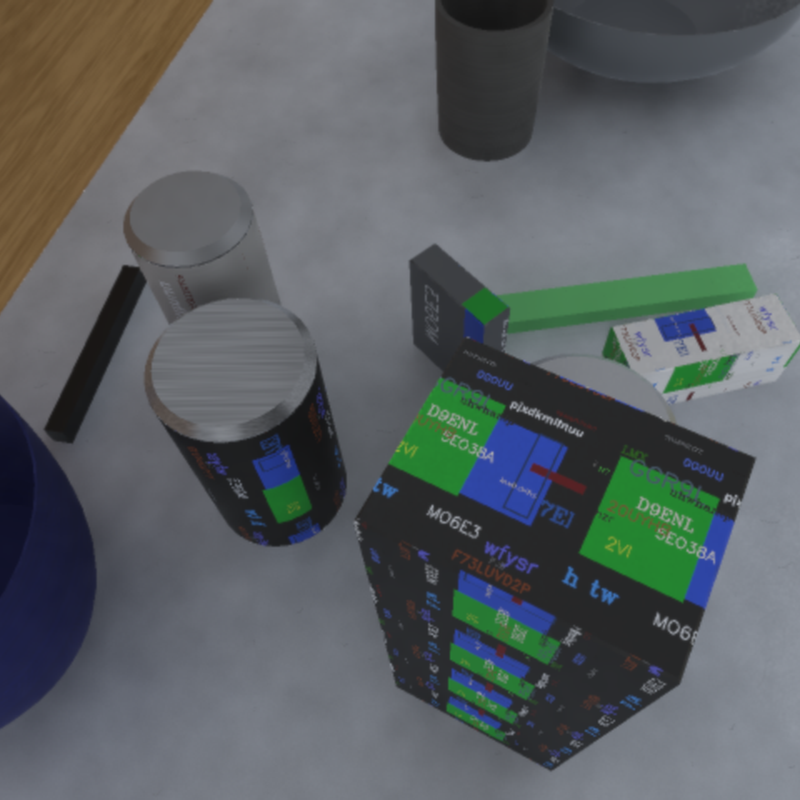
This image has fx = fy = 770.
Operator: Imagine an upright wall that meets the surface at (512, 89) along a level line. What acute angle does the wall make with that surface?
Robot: 2°
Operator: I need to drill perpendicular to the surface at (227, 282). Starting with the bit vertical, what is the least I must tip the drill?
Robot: 90°
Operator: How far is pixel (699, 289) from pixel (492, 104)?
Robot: 17 centimeters
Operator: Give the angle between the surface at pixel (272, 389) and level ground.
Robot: 0°
